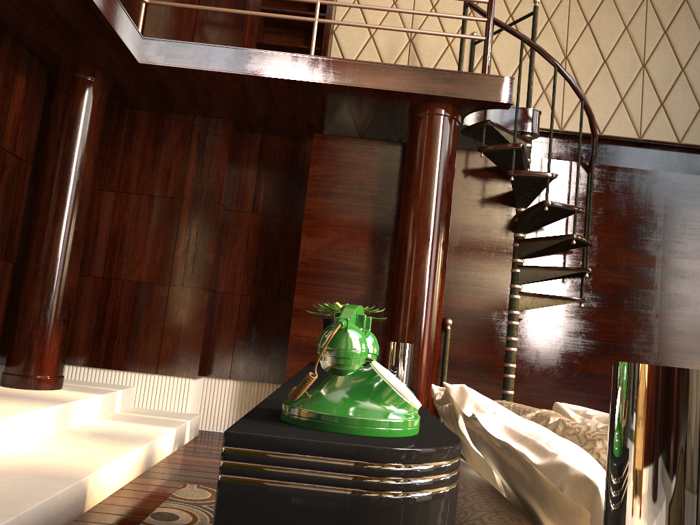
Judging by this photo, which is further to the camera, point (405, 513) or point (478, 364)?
point (478, 364)

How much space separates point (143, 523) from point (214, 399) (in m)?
2.13

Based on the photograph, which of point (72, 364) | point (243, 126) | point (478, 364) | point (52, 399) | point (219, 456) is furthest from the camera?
point (243, 126)

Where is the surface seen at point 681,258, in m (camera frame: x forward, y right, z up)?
(3.93, 2.15, 0.03)

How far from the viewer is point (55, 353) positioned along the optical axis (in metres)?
3.50

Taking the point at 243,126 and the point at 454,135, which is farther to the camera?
the point at 243,126

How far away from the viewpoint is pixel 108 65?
361 centimetres

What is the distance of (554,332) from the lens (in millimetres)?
3856

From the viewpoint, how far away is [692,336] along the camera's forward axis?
12.7 ft

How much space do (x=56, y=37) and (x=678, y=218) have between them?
392 cm

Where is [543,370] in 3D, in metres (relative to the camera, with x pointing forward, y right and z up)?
(3.83, 1.22, -0.68)

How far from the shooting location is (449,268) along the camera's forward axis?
389cm

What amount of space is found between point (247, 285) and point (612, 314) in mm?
2485

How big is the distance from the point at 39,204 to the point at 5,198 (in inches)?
7.0

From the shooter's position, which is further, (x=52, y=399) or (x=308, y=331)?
(x=308, y=331)

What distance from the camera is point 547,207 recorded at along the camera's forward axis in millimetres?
3522

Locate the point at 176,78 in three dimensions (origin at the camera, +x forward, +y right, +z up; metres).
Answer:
(3.70, -1.06, 1.12)

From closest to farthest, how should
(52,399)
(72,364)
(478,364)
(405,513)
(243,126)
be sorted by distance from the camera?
(405,513) < (52,399) < (478,364) < (72,364) < (243,126)

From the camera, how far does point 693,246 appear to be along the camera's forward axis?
394 cm

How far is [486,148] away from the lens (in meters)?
3.69

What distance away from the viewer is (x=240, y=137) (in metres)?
4.55

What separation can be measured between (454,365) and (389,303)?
0.56m

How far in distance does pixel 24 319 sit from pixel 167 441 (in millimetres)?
1078
